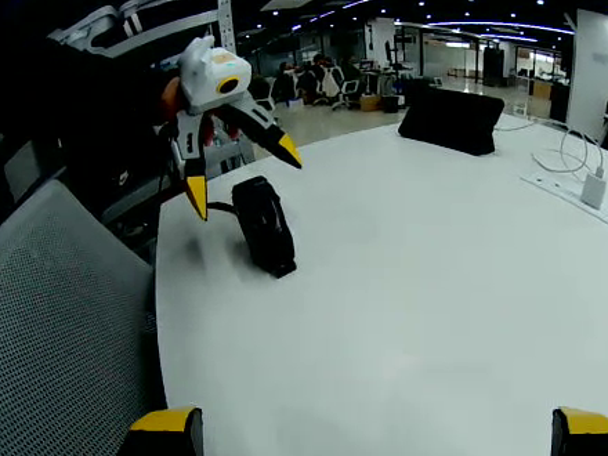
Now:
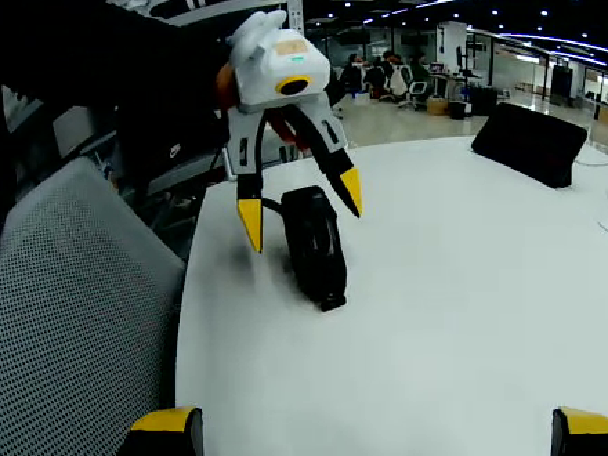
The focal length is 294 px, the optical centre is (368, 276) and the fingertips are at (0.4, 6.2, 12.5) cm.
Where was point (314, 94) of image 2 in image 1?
[243, 92]
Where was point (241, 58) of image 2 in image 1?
[188, 73]
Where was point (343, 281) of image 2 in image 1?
[291, 249]
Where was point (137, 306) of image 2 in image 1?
[115, 307]
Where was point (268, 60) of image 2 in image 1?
[210, 68]
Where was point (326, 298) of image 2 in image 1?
[278, 267]
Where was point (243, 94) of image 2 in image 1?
[193, 98]
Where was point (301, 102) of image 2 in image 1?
[234, 101]
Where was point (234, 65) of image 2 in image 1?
[182, 79]
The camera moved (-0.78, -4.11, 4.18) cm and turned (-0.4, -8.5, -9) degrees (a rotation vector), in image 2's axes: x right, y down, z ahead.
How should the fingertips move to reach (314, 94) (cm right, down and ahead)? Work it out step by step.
Match in image 1: (243, 92)
Lens distortion: too large to triangulate
Estimated depth ≈ 22.2 cm
Right of the camera ≈ -4.8 cm
Down from the camera ≈ -16.2 cm
Offset = (right, down, depth) − fingertips = (-4.8, -16.2, 22.2) − (0.4, 6.2, 12.5) = (-5.2, -22.4, 9.7) cm
Between the fingers? no
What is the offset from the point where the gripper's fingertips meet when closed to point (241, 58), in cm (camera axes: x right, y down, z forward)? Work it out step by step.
Match in image 1: (188, 73)
Lens distortion: too large to triangulate
Estimated depth ≈ 16.7 cm
Right of the camera ≈ -10.0 cm
Down from the camera ≈ -17.1 cm
Offset = (right, down, depth) − fingertips = (-10.0, -17.1, 16.7) − (0.4, 6.2, 12.5) = (-10.4, -23.3, 4.2) cm
Between the fingers? no
